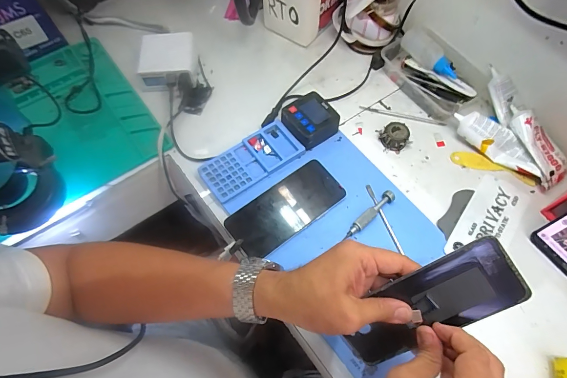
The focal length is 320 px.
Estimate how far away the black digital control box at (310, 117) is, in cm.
50.0
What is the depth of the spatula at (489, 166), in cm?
49.2
